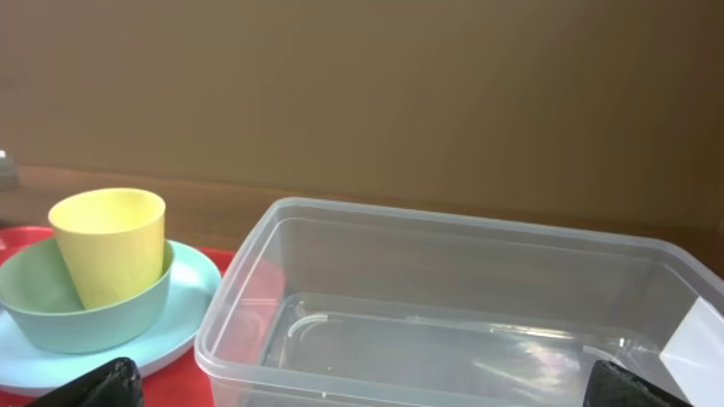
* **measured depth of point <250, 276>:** 0.281 metres
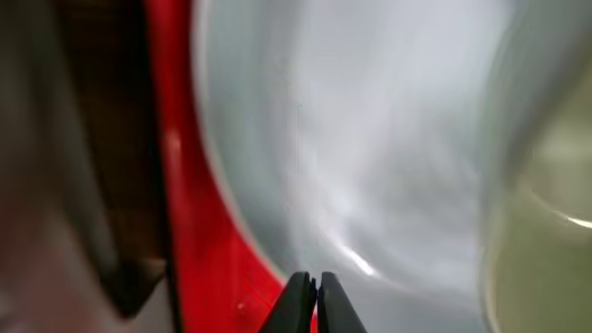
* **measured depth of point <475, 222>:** 0.115 metres
